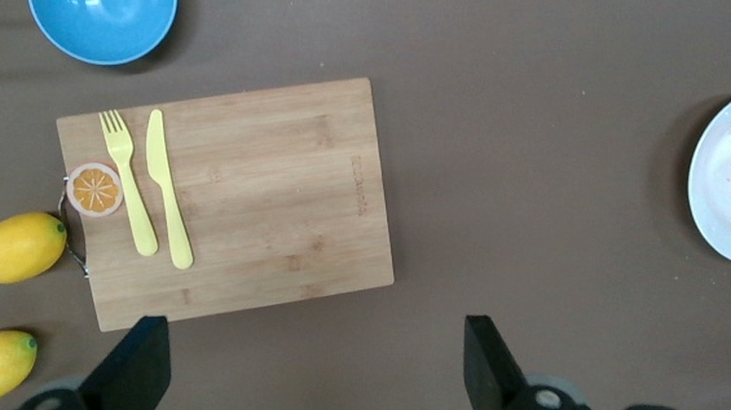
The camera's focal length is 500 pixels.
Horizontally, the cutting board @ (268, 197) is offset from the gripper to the left.
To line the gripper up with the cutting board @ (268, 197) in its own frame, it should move 7.9 cm left and 3.7 cm down.
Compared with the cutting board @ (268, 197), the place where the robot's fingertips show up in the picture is lower.
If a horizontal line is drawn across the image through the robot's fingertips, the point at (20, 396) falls below it.
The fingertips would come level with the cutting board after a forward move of 38.3 cm.
